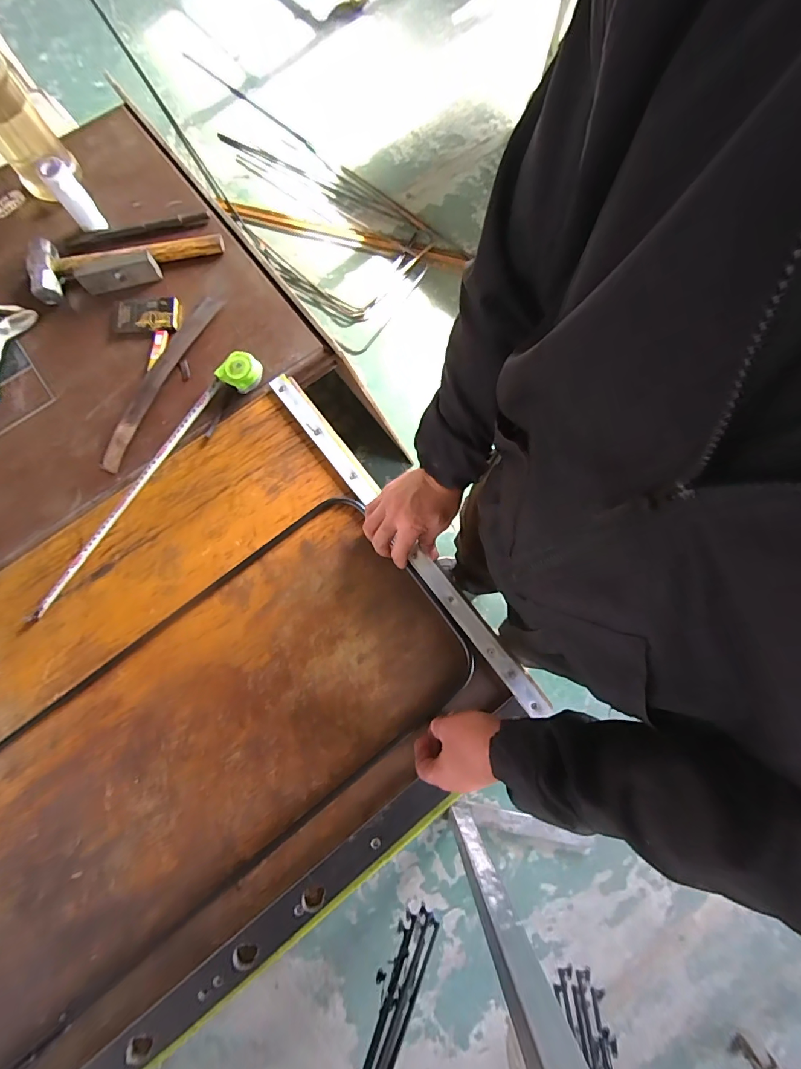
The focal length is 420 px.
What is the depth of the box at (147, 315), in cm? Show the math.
Edges: (113, 318), (181, 314)
Real size ≈ 11.2 cm
Size in the image = √((181 − 113)² + (318 − 314)²) = 68 px
Distance from the camera = focal length × real size ÷ size in the image = 420 × 11.2 ÷ 68 = 69.2 cm
